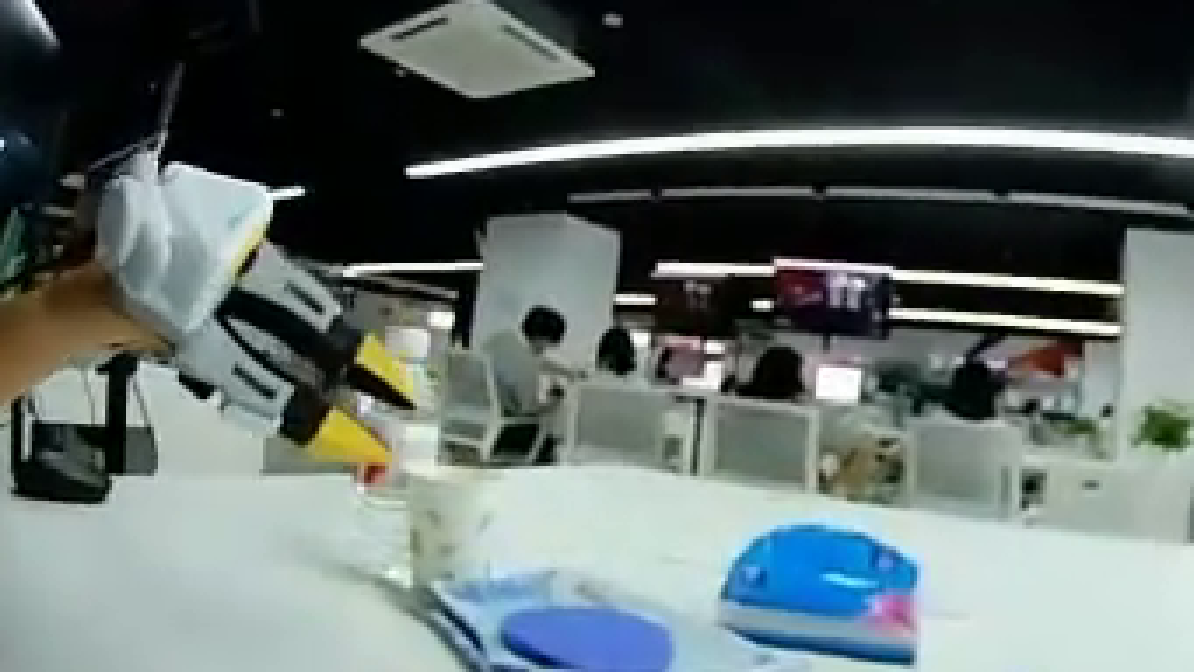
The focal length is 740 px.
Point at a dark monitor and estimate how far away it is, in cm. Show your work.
Pixel: (814, 295)
Endpoints: (775, 299), (891, 299)
Span in the image = 891 − 775 = 116 px
Actual span ≈ 63.6 cm
Depth = focal length × actual span / span in the image = 740 × 63.6 / 116 = 405.7 cm
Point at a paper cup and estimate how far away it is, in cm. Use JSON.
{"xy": [449, 498], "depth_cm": 44.8}
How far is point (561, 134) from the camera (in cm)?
469.1
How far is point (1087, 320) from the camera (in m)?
4.516
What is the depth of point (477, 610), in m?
0.405
